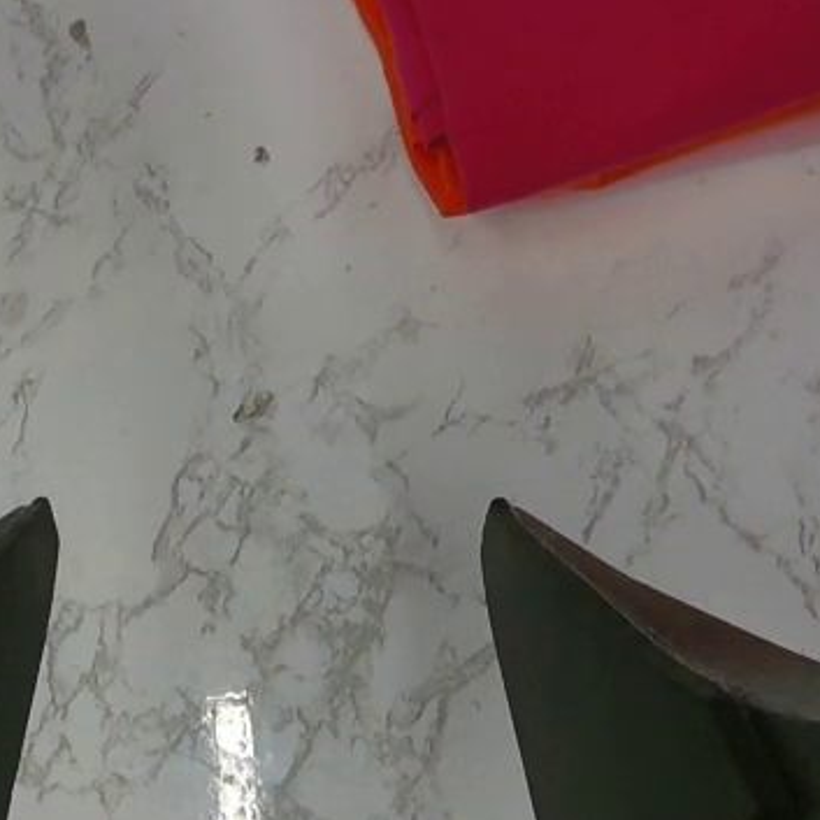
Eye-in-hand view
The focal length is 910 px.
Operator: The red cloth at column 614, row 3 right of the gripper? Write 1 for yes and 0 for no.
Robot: 1
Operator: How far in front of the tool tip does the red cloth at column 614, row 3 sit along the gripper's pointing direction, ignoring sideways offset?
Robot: ~12.9 centimetres
